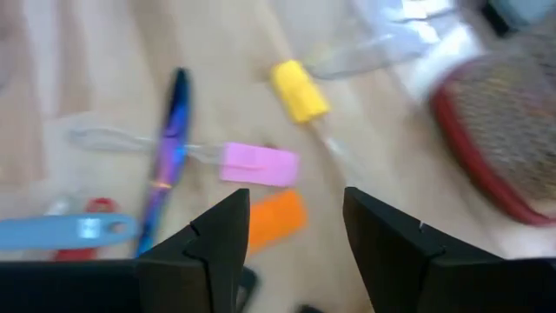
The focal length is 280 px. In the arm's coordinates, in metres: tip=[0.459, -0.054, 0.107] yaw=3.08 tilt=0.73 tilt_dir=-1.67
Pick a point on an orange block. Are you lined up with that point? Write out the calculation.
Orange block: at (279, 213)
Spot straight below the gripper: (284, 235)
Offset right in the picture ≈ -0.004 m
Offset up in the picture ≈ 0.018 m
Picture right, in the arm's axes = (cos(yaw), sin(yaw)) = (cos(3.08), sin(3.08)) = (-0.998, 0.062)
Picture up, in the arm's axes = (-sin(yaw), cos(yaw)) = (-0.062, -0.998)
Move = offset right × picture right + offset up × picture up = -0.004 × (-0.998, 0.062) + 0.018 × (-0.062, -0.998) = (0.003, -0.018) m
New position = tip + move = (0.459, -0.054) + (0.003, -0.018) = (0.462, -0.072) m
Distance to move = √(0.003² + (-0.018)²) = 0.018 m
Lined up (within 0.02 m)? 0.018 < 0.02, so yes
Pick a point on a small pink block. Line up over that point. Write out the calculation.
Small pink block: at (254, 164)
Spot straight below the gripper: (284, 235)
Offset right in the picture ≈ -0.026 m
Offset up in the picture ≈ 0.057 m
Picture right, in the arm's axes = (cos(yaw), sin(yaw)) = (cos(3.08), sin(3.08)) = (-0.998, 0.062)
Picture up, in the arm's axes = (-sin(yaw), cos(yaw)) = (-0.062, -0.998)
Move = offset right × picture right + offset up × picture up = -0.026 × (-0.998, 0.062) + 0.057 × (-0.062, -0.998) = (0.022, -0.058) m
New position = tip + move = (0.459, -0.054) + (0.022, -0.058) = (0.481, -0.112) m
Distance to move = √(0.022² + (-0.058)²) = 0.062 m
Lined up already (within 0.02 m)? 0.062 ≥ 0.02, so no
